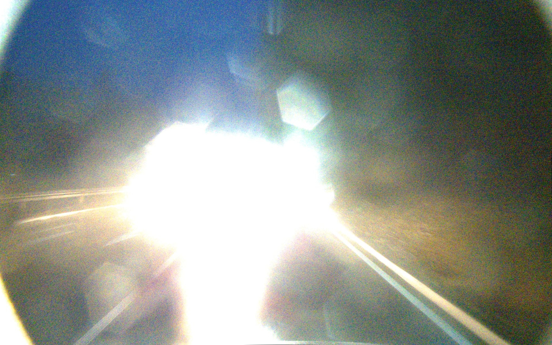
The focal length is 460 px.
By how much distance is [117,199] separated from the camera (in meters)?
22.1

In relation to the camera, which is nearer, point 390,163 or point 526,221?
point 526,221

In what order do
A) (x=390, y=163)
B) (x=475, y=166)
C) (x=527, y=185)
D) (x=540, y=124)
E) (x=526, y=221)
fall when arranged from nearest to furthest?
(x=526, y=221) < (x=527, y=185) < (x=540, y=124) < (x=475, y=166) < (x=390, y=163)

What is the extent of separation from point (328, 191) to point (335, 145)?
60.7 ft

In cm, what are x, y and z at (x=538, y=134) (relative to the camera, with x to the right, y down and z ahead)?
(576, -76, 1038)

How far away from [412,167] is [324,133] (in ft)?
93.3

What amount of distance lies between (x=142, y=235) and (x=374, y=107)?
2214 centimetres

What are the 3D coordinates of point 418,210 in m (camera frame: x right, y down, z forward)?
(3.53, 1.00, 11.91)

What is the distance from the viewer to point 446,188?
11.7m

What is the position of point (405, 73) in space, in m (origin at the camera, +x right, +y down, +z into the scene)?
(5.22, -3.83, 19.38)

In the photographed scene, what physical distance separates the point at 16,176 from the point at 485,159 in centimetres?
2592

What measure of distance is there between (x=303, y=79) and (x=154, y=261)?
1044 inches

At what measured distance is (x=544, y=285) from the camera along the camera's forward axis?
5665 millimetres

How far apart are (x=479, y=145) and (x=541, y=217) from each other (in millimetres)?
5457

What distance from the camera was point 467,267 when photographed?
7.14 metres

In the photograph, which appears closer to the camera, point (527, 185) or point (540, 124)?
point (527, 185)

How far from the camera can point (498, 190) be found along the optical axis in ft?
30.3

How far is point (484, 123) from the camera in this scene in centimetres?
1200

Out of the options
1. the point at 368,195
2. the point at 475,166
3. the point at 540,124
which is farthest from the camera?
the point at 368,195

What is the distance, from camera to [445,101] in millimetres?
17533

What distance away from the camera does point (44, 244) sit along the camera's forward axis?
414 inches

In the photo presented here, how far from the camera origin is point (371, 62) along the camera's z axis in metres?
21.4

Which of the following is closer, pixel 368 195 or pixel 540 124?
pixel 540 124
